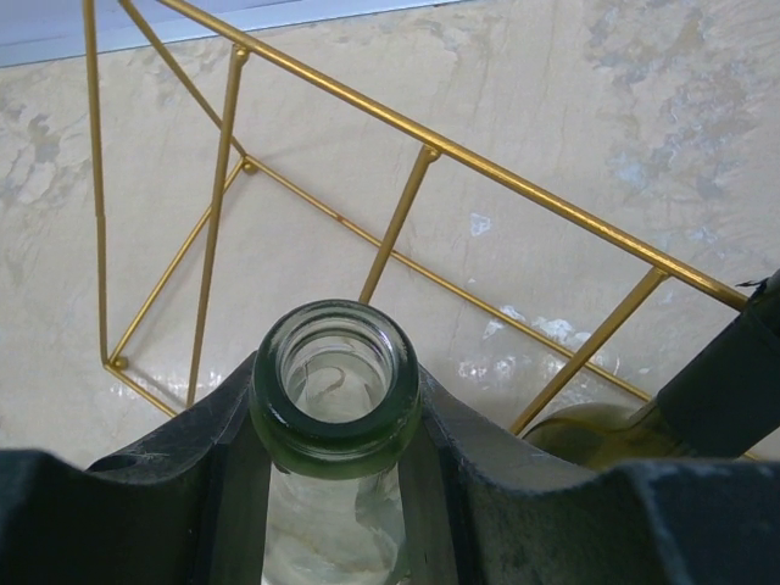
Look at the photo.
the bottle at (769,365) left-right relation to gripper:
right
